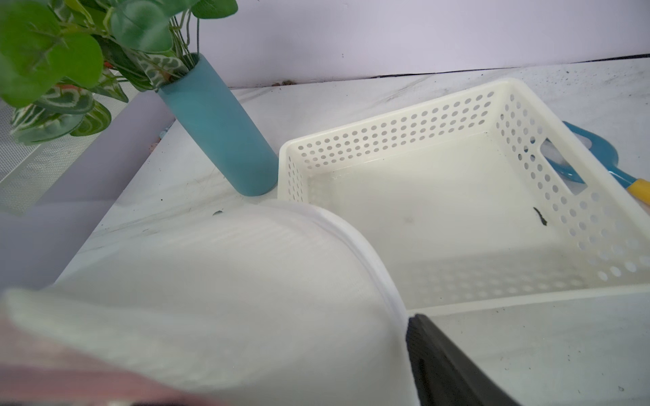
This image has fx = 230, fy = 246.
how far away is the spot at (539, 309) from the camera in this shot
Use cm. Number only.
24
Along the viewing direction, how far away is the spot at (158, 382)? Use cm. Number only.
6
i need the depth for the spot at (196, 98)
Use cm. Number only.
28
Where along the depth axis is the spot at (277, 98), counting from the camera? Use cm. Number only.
58
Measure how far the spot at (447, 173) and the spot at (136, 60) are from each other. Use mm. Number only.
400
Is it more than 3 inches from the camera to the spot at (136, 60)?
Yes.
